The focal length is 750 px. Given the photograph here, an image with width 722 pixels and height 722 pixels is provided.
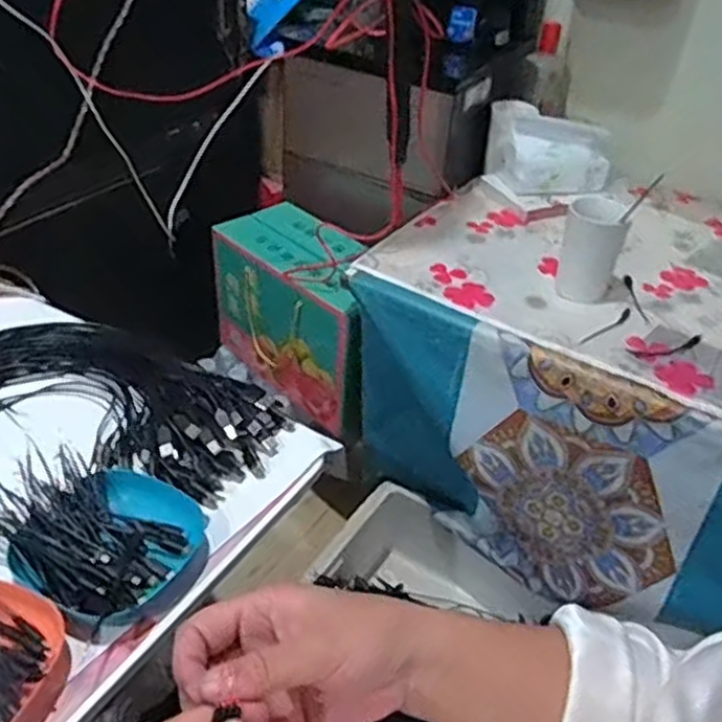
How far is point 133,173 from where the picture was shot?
1.116 meters

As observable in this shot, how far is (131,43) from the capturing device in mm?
1059

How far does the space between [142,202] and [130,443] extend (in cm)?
54.3

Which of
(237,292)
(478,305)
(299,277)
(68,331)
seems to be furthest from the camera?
(237,292)

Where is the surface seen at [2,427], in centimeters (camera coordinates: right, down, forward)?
(-36.1, 6.7, 75.4)

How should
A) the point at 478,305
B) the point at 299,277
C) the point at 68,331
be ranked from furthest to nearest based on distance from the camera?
the point at 299,277, the point at 478,305, the point at 68,331

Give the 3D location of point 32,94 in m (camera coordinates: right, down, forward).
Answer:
(-0.432, -0.351, 0.987)

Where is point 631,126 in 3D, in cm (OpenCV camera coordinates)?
(48.2, -41.9, 133.5)

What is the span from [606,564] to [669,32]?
0.823 m

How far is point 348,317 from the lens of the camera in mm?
1051

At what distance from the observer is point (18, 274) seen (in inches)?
39.98

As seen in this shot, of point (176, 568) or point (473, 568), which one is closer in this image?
point (176, 568)

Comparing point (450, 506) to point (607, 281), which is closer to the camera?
point (607, 281)

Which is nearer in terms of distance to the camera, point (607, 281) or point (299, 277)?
point (607, 281)

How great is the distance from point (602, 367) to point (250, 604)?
0.600m

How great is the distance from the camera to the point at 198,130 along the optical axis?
4.086ft

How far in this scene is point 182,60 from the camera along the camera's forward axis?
3.670 ft

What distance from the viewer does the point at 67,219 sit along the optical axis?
3.515ft

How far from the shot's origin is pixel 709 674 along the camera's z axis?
15.29 inches

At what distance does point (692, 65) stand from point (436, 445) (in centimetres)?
74.7

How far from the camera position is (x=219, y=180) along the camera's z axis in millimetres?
1315

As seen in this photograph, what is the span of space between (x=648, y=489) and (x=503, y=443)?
7.16 inches

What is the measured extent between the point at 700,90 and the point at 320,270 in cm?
70.7
